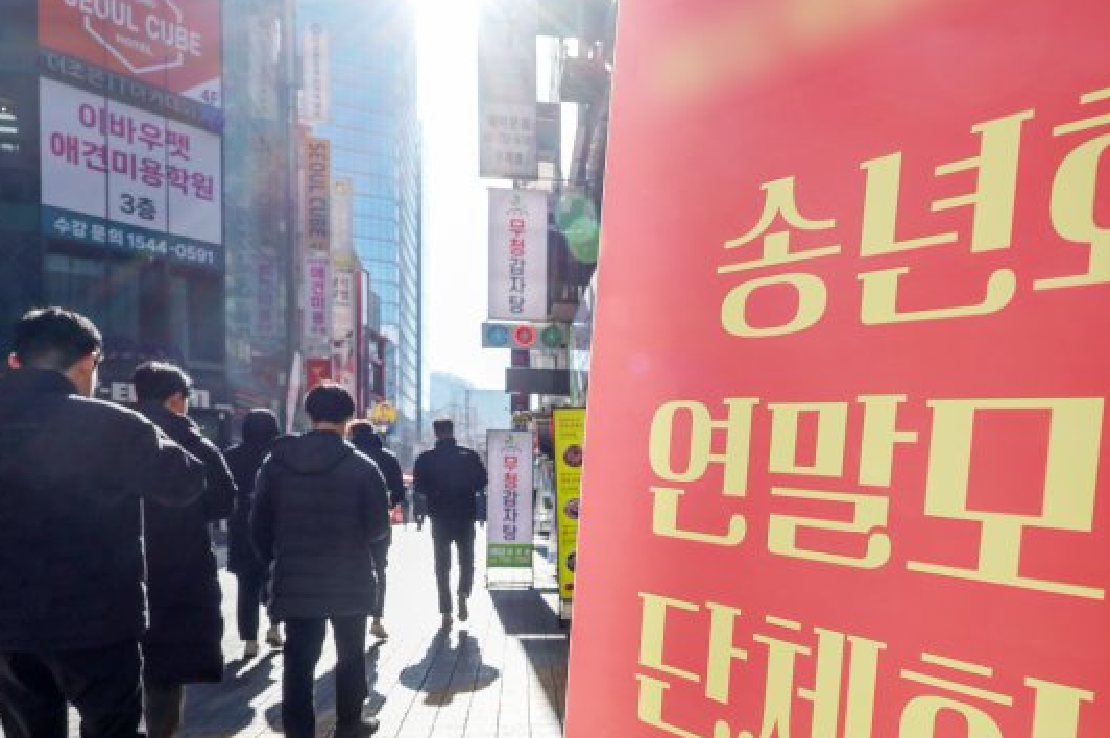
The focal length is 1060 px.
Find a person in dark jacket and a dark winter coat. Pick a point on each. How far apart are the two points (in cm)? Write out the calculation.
Person in dark jacket: at (57, 597), depth ≈ 289.7 cm
Dark winter coat: at (53, 509), depth ≈ 291.2 cm
Gap in the image plane ≈ 24.0 cm
Depth gap = 291.2 - 289.7 = 1.5 cm
Straight-line distance = √(gap in the image plane² + depth gap²) = √(24.0² + 1.5²) = 24.0 cm
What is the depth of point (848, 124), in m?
1.536
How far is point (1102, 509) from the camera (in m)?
1.310
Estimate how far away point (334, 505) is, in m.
4.262
